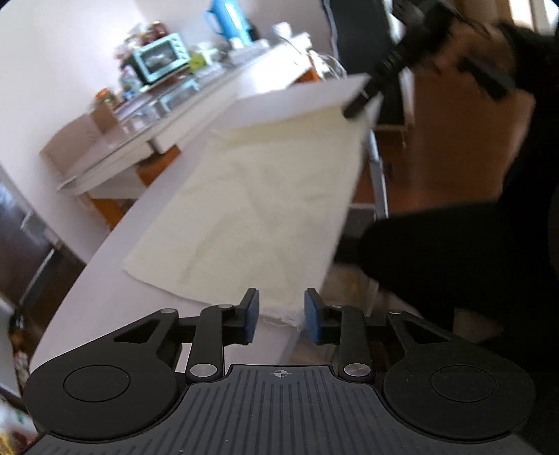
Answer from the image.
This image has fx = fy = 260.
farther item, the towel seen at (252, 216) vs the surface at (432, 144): surface at (432, 144)
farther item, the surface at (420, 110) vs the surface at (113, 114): surface at (420, 110)
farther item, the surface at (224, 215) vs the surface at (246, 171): surface at (246, 171)
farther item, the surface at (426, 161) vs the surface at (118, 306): surface at (426, 161)
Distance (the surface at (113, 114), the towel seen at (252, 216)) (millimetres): 1554
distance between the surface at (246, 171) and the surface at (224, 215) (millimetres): 79
